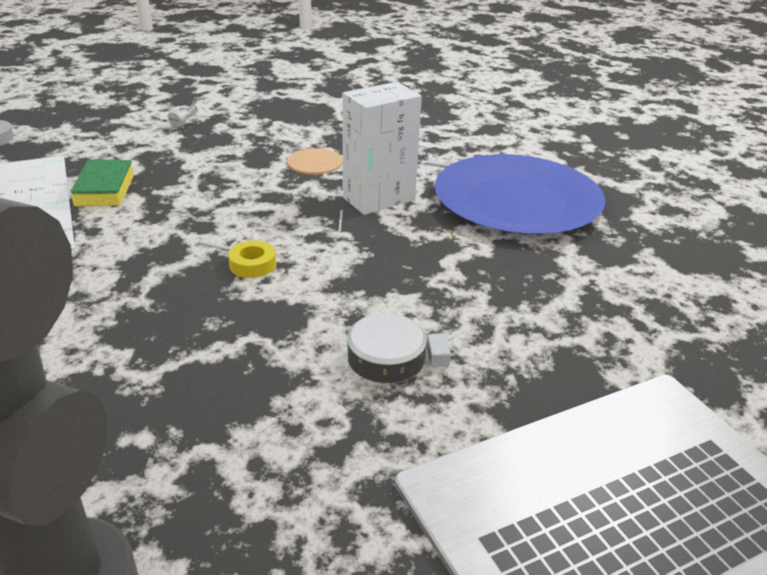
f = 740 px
Please compare the bolt at pixel (180, 116) and the sponge at pixel (102, 183) and say which is nearer to the camera. Use a full sentence. From the camera's viewpoint, the closer of the bolt at pixel (180, 116) and the sponge at pixel (102, 183) is the sponge.
distance camera the box at pixel (380, 146)
Use a full sentence. The box at pixel (380, 146) appears at a camera distance of 1028 mm.
What's the camera depth reading for the plate at pixel (519, 193)? Use a full sentence. Measured from the camera, the plate at pixel (519, 193) is 1135 mm away.
What is the distance between the camera and the spot at (42, 190)? Use a full sentence. The spot at (42, 190) lies at roughly 1108 mm from the camera.
How far is the spot at (733, 496) from me, looking through this camera? Use a full sentence. The camera sees the spot at (733, 496) at a depth of 657 mm.
Do you think the spot at (347, 152) or the spot at (23, 50) is closer to the camera? Use a full sentence. In this photo, of the spot at (347, 152) and the spot at (23, 50), the one closer to the camera is the spot at (347, 152).
Which would the camera see as farther away: the spot at (392, 203) or the spot at (661, 87)? Use a full sentence. Of the pair the spot at (392, 203) and the spot at (661, 87), the one farther out is the spot at (661, 87).
Camera-to-spot at (177, 466) range? Use a full sentence. The estimated depth of the spot at (177, 466) from the camera is 683 mm.
